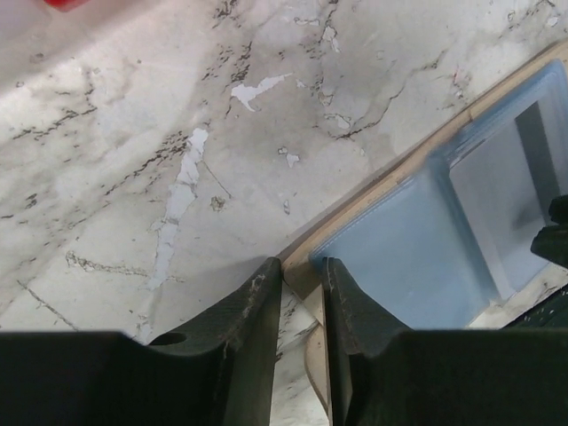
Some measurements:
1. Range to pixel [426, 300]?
17.6 centimetres.
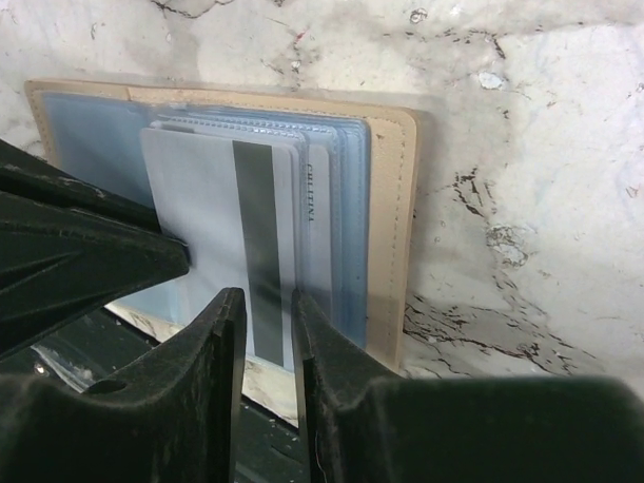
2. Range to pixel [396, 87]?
12.2 centimetres.
